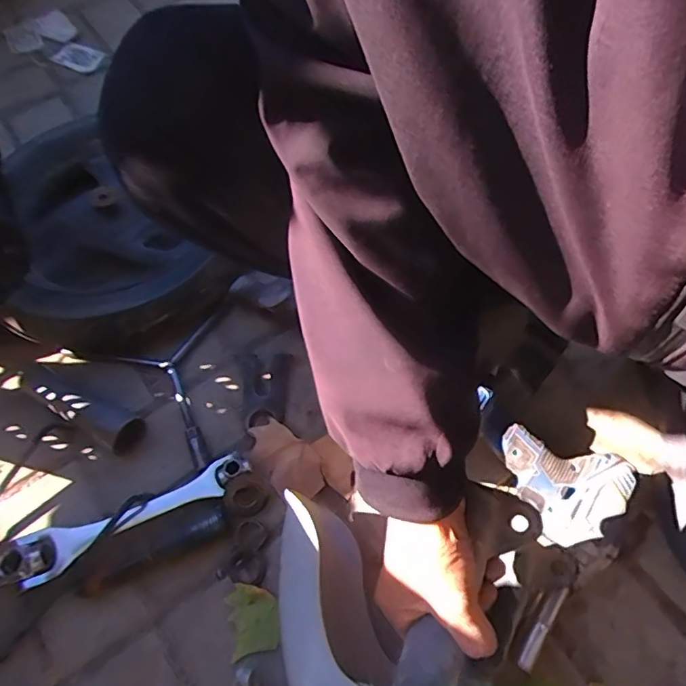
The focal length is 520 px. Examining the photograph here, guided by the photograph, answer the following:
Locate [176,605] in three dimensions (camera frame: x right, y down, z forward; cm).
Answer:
(-15.8, 24.9, 49.6)

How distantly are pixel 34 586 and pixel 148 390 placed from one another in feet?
0.707

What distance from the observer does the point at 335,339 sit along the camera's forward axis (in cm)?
28.6

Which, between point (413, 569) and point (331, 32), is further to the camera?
point (413, 569)

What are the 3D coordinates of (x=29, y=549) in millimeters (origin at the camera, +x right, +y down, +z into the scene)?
(-296, 195, 495)

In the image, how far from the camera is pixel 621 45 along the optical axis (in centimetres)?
12.7

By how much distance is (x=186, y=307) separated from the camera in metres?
0.605

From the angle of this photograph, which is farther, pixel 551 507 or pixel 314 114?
pixel 551 507

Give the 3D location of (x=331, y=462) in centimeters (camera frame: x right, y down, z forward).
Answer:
(-1.2, 12.6, 55.3)

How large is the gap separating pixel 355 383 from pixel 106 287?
429mm

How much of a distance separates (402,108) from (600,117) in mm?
58

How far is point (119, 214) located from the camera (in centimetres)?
63.5

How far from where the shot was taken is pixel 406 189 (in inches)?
9.89

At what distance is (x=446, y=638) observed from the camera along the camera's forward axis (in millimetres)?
338

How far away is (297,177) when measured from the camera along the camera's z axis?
0.252 m

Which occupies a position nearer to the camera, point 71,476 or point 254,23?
point 254,23

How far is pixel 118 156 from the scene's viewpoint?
27.2cm

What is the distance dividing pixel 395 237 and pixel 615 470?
14.19 inches

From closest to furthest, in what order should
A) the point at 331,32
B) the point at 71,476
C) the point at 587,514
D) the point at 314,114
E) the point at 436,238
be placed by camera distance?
the point at 331,32 < the point at 314,114 < the point at 436,238 < the point at 587,514 < the point at 71,476

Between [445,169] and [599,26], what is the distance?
0.192ft

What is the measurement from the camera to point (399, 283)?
0.890 feet

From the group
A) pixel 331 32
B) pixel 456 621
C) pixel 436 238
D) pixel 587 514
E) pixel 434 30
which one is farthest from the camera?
pixel 587 514

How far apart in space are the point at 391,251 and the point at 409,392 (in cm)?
7.4
